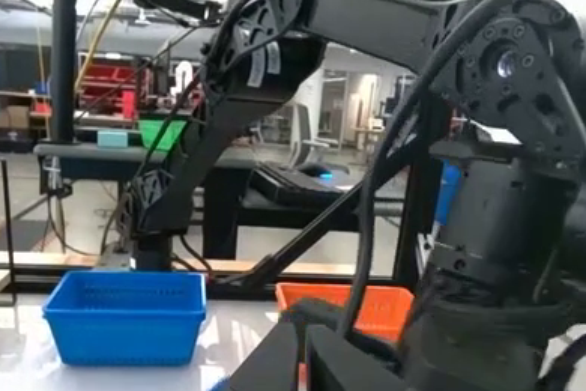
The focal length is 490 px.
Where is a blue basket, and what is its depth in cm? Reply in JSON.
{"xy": [125, 316], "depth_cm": 44.7}
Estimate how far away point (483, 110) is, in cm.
21.8
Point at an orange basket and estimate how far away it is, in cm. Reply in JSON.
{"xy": [385, 307], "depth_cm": 57.3}
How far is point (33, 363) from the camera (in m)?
0.466
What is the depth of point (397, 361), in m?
0.246
